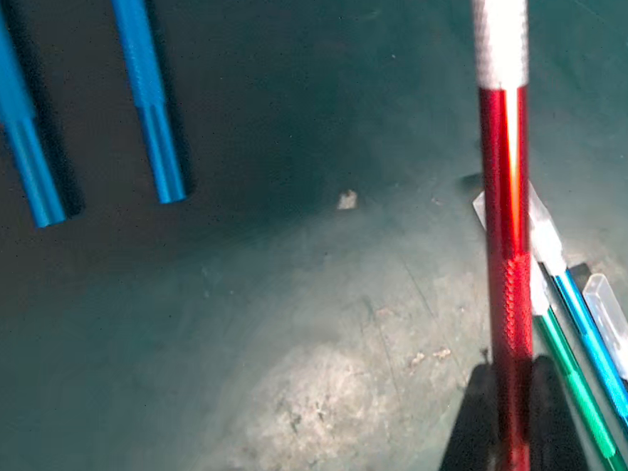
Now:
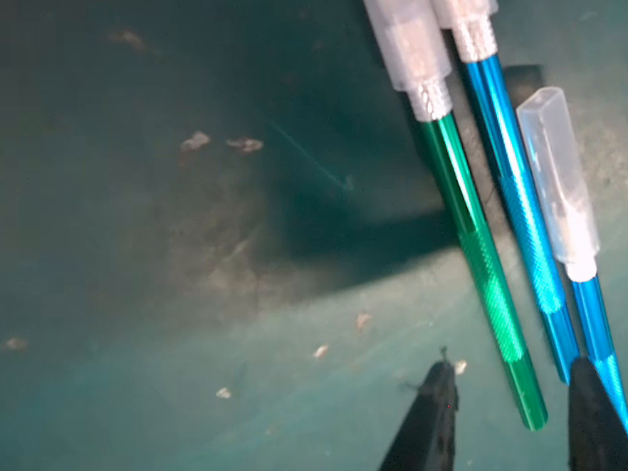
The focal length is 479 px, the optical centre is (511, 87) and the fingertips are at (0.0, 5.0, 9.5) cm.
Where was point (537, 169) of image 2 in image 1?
[601, 325]
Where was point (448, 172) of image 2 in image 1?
[551, 342]
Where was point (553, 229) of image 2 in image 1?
[616, 359]
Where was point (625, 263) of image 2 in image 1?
out of view
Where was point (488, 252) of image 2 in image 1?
[582, 386]
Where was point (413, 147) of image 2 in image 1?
[533, 331]
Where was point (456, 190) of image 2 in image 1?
[557, 352]
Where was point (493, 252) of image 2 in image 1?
[585, 383]
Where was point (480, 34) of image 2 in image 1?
[558, 262]
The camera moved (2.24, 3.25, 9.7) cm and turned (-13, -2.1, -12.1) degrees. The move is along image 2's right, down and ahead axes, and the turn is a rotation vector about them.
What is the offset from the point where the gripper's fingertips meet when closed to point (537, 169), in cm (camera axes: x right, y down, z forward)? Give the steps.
In image 1: (601, 325)
Lens distortion: small, but non-square pixels can throw off triangulation
Depth ~ 11.0 cm
Right of the camera = (x - centre x) * depth / focal length = (537 - 511) * 11.0 / 479 = 0.6 cm
Down from the camera = (y - centre y) * depth / focal length = (169 - 87) * 11.0 / 479 = 1.9 cm
From the fingertips = (right, down, depth) - fingertips = (0.6, 1.9, 11.0) - (0.0, 5.0, 9.5) = (0.6, -3.1, 1.5) cm
Between the fingers? no
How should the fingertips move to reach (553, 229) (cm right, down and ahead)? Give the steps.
In image 1: (616, 359)
Lens distortion: small, but non-square pixels can throw off triangulation
Depth ~ 11.4 cm
Right of the camera ~ 1.0 cm
Down from the camera ~ 3.1 cm
From the fingertips = (right, down, depth) - fingertips = (1.0, 3.1, 11.4) - (0.0, 5.0, 9.5) = (1.0, -1.9, 1.9) cm
Between the fingers? no
